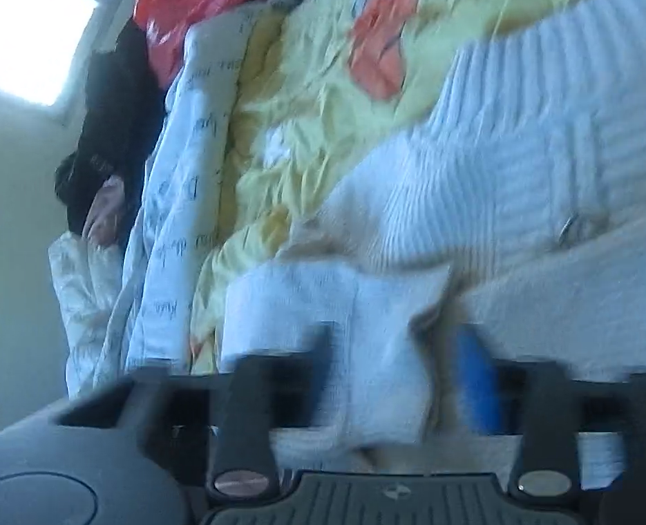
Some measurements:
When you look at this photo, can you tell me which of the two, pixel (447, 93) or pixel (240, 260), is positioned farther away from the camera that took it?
Pixel (240, 260)
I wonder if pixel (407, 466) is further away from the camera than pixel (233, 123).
No
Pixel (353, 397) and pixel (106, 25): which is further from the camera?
Pixel (106, 25)
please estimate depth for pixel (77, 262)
32.3 inches
